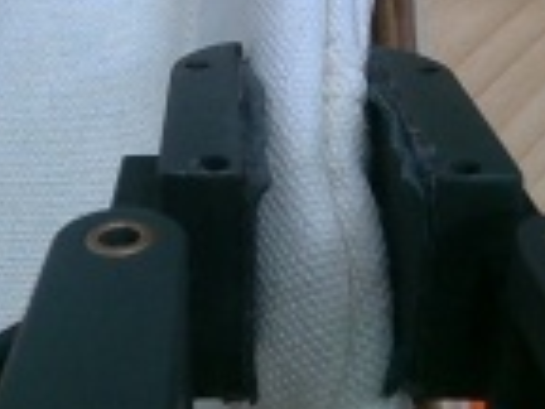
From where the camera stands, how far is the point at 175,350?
0.208 ft

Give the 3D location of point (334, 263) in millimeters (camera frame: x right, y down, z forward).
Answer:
(7, 7, 95)

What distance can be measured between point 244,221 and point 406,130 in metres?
0.02

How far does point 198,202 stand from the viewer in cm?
8.3

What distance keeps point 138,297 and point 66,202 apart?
0.11 metres

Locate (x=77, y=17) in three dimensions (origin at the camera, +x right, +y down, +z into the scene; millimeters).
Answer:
(-47, -46, 195)

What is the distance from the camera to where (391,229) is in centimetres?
9.6

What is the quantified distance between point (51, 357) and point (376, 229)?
0.05m

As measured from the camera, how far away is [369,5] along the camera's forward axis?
121 mm

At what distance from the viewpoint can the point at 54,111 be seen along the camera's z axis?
18.3 cm

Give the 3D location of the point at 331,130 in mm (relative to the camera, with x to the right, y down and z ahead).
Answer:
(7, -9, 103)

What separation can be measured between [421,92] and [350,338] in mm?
31

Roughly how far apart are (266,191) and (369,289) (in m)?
0.02

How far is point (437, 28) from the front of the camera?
23.7 centimetres

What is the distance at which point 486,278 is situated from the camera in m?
0.09

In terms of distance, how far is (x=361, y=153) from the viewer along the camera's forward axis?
10.3 cm

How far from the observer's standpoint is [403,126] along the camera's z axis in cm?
9.5
